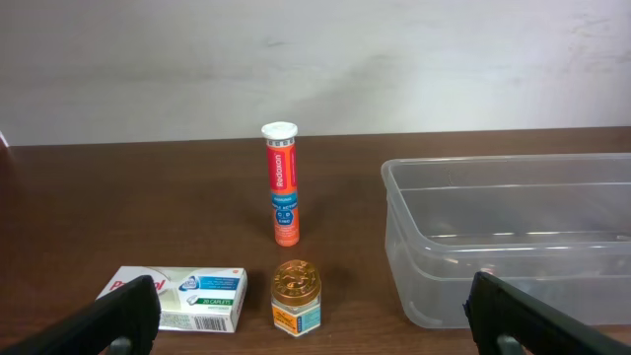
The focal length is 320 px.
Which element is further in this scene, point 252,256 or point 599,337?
point 252,256

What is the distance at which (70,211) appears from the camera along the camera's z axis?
41.8 cm

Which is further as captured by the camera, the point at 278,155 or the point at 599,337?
the point at 278,155

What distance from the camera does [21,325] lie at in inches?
10.74

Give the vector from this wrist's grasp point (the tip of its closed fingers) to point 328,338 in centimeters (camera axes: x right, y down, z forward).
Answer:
(1.1, 9.7, 16.5)

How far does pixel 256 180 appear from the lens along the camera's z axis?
481mm

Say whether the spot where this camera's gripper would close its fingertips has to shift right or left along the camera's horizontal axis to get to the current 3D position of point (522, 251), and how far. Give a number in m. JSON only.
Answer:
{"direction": "right", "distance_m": 0.136}

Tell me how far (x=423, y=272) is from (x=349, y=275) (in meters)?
0.103

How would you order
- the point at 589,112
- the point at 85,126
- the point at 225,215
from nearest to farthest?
1. the point at 225,215
2. the point at 85,126
3. the point at 589,112

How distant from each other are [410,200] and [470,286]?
0.395ft

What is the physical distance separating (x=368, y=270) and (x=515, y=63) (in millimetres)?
502

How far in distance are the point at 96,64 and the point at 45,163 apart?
189 millimetres

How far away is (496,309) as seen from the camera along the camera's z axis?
0.081m

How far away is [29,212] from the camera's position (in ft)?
1.370

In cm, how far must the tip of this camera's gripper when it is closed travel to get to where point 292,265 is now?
17.2

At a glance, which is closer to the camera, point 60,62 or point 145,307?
point 145,307

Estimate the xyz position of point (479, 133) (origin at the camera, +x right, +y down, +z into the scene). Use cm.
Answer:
(32.1, -8.8, 62.8)

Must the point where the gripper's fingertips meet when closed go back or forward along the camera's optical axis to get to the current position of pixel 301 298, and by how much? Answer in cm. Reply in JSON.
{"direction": "forward", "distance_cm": 14.5}

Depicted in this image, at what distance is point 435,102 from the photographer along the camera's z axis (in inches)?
23.89

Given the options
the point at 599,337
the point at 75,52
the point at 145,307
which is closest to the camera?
the point at 599,337

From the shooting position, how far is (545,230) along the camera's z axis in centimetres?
36.3

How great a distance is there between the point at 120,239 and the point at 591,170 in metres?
0.517

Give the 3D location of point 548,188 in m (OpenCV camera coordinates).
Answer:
(0.245, 0.011, 0.335)

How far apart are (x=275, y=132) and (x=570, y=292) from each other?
0.865 feet

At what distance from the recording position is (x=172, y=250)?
0.352 metres

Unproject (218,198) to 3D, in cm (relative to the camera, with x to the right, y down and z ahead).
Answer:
(-13.6, 2.8, 44.2)

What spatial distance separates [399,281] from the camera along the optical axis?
0.956 ft
